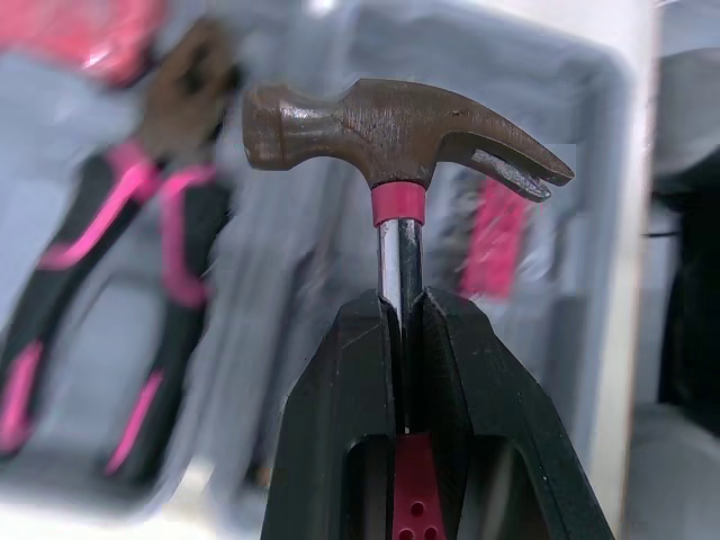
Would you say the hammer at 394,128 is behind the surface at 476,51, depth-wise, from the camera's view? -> No
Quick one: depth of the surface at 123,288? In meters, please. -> 0.144 m
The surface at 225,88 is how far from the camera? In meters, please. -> 0.155 m
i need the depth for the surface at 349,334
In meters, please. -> 0.074 m
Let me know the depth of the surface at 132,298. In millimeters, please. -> 143 mm
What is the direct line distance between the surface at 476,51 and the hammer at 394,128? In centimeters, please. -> 9.8 cm
